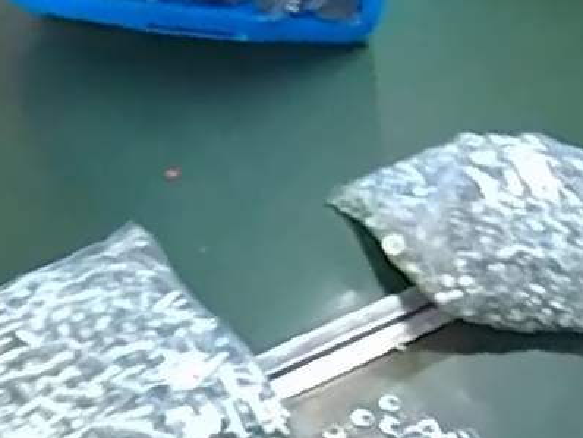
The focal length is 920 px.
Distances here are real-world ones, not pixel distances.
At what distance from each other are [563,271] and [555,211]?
4.9 cm

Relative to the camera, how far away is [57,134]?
84.1cm

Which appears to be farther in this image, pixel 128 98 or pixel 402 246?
pixel 128 98

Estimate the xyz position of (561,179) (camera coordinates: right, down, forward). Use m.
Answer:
(0.210, -0.030, 0.726)

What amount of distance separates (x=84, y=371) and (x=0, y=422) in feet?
0.21

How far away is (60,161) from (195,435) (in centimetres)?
35.4

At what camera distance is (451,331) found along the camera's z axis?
676 mm

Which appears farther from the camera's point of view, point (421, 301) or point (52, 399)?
point (421, 301)

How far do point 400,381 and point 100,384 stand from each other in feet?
0.70

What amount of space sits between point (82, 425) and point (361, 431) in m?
0.19

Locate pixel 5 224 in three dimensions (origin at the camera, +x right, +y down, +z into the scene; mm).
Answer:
(-252, 5, 798)

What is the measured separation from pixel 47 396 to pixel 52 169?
0.961 feet

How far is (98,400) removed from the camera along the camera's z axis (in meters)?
0.58

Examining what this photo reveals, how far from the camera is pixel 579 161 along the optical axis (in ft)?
2.42

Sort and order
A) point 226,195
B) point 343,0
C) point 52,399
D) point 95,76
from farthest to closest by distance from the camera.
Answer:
point 343,0 > point 95,76 > point 226,195 > point 52,399

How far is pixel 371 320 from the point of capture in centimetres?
69.8

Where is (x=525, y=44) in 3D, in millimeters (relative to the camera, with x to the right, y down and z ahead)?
(362, -269, 1468)

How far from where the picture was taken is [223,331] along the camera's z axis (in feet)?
2.12

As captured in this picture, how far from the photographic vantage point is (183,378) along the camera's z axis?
596 mm

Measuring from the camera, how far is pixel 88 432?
56.3 cm

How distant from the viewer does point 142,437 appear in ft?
1.84

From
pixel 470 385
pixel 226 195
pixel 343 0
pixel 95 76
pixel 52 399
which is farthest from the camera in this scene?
pixel 343 0

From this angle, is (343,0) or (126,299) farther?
(343,0)
